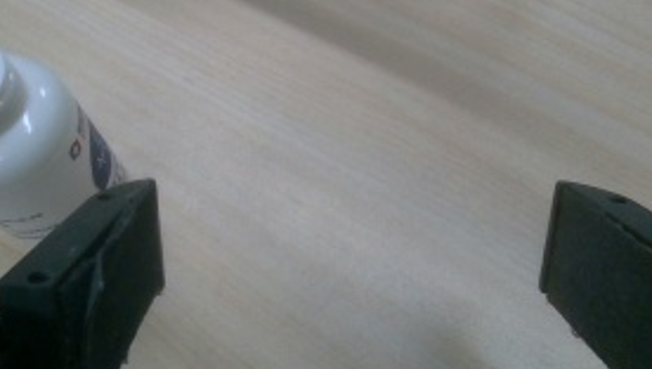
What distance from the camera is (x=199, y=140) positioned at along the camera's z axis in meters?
0.149

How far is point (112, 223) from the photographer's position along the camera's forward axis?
0.076 m

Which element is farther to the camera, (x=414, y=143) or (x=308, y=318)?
(x=414, y=143)

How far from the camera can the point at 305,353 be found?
0.125m

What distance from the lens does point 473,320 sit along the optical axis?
0.129 meters

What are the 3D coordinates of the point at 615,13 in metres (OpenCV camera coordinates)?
(0.096, -0.057, 0.172)

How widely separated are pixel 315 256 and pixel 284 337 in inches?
0.86

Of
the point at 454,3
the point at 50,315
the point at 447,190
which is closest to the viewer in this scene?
the point at 50,315

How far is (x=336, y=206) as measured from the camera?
0.141m

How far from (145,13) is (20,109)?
91 millimetres

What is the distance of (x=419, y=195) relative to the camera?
14.3 cm

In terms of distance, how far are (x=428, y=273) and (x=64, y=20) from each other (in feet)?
0.465

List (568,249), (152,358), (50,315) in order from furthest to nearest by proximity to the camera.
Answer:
1. (152,358)
2. (568,249)
3. (50,315)

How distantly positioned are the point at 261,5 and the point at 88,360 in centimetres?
13.5

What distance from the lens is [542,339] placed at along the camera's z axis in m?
0.128

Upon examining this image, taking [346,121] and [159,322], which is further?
[346,121]

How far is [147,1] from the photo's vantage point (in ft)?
0.560

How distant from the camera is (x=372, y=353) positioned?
0.412ft

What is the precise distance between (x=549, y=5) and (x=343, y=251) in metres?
0.111

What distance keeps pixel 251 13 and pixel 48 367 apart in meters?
0.134

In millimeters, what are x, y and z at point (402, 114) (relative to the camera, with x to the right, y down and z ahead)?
(23, -21, 154)

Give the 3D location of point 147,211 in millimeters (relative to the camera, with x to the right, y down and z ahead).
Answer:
(-31, 5, 87)

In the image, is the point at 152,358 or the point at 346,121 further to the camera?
the point at 346,121
